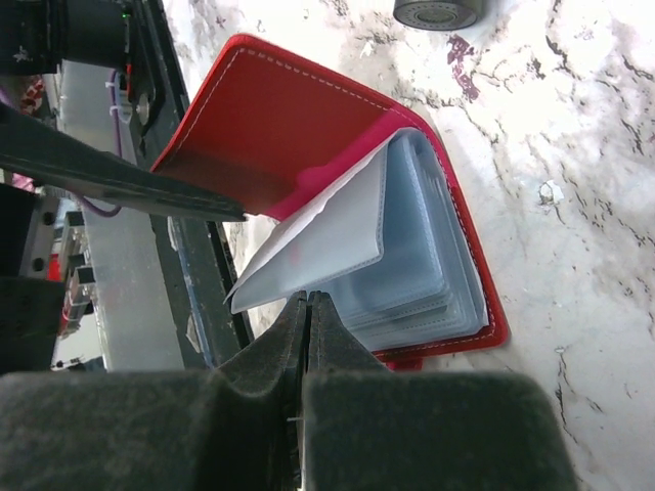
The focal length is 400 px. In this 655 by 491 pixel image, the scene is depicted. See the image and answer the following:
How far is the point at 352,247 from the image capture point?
0.130m

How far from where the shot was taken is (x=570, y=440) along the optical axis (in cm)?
12.5

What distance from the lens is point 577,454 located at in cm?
12.4

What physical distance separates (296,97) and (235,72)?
0.021 m

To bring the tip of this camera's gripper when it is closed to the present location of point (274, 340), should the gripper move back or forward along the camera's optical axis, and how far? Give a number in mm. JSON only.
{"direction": "back", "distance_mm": 53}

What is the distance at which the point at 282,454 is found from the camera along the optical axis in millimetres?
60

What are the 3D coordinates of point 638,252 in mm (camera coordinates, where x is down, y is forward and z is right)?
(1, 107, 83)

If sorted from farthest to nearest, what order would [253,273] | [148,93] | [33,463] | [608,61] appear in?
[148,93] > [253,273] > [608,61] > [33,463]

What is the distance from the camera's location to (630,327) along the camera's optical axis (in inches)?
4.34

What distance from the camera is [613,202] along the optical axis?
11.0 centimetres

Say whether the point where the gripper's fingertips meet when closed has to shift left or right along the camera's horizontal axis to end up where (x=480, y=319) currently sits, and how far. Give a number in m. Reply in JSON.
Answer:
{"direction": "right", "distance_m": 0.056}

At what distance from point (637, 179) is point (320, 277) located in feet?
0.314

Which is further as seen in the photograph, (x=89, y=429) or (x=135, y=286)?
(x=135, y=286)

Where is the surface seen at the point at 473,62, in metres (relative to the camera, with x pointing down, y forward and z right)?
(-0.064, 0.138, 0.049)

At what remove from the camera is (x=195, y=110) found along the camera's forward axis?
0.135 m

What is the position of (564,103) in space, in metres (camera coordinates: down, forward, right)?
(-0.043, 0.117, 0.069)

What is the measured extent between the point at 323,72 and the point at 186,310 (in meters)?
0.304

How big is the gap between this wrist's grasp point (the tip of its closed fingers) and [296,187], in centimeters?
5.8

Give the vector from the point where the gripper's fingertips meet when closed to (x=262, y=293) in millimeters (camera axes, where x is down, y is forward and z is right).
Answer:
(-1, 18, -23)

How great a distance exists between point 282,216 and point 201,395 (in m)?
0.176

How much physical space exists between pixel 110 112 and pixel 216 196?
1.513ft

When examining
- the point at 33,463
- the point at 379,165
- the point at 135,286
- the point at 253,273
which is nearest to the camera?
the point at 33,463

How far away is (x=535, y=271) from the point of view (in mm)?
129

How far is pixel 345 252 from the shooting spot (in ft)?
0.432

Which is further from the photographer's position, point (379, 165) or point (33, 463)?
point (379, 165)

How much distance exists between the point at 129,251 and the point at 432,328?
485 millimetres
